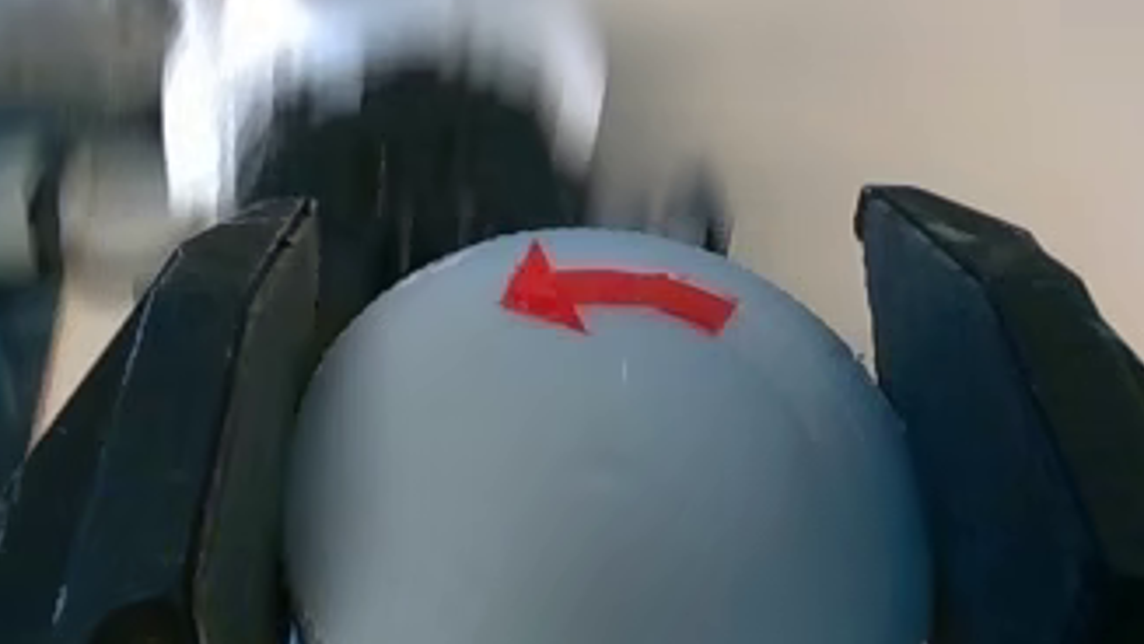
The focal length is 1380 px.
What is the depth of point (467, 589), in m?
0.10
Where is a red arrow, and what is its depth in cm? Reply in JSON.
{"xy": [544, 292], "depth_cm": 11.9}
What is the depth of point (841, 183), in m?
0.38
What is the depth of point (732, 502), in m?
0.10
